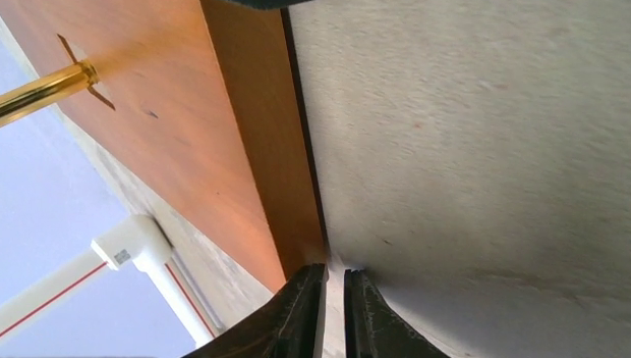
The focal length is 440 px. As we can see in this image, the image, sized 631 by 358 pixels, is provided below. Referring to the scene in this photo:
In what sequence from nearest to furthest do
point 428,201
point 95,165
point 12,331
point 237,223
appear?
point 428,201 < point 237,223 < point 12,331 < point 95,165

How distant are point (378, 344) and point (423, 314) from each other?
54mm

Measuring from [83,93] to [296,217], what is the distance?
0.137m

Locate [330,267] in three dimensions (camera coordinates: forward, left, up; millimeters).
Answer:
(162, -6, -33)

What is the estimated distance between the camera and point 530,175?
0.072 metres

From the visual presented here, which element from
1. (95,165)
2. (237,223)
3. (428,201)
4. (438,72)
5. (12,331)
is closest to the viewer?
(438,72)

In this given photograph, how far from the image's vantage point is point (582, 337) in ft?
0.273

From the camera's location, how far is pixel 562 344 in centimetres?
8.9

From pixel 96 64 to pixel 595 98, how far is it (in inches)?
6.45

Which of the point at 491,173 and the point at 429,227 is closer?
the point at 491,173

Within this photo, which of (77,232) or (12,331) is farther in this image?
(77,232)

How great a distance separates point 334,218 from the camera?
0.137 metres

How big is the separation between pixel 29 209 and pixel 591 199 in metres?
0.524

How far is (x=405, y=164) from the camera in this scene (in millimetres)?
96

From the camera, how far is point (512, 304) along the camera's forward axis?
95 mm

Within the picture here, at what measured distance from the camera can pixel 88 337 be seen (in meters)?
0.497

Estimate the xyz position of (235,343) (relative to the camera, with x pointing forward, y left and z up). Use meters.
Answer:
(0.082, 0.015, -0.031)

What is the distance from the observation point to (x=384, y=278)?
135 mm

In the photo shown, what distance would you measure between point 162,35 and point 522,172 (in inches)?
3.38

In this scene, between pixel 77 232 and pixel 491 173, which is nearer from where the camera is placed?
pixel 491 173

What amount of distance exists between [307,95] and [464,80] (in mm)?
46

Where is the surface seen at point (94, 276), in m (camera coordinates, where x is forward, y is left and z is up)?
(0.365, 0.177, -0.079)

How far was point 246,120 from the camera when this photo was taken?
0.342ft
